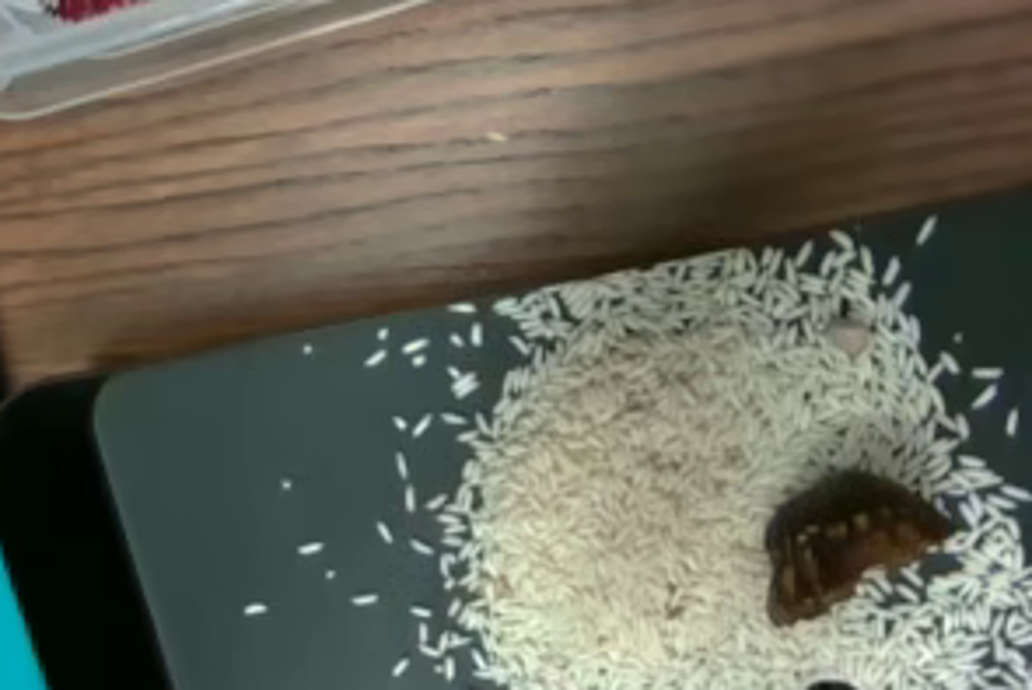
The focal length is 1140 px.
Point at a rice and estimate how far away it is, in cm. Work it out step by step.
Pixel: (687, 401)
Endpoints: (470, 655), (961, 416)
Size in the image = √((961 − 470)² + (655 − 416)²) = 546 px
Actual size ≈ 13.4 cm
Depth = focal length × actual size ÷ size in the image = 1140 × 13.4 ÷ 546 = 28.0 cm
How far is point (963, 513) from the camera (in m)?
0.264
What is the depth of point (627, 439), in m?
0.271
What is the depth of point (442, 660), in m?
0.301
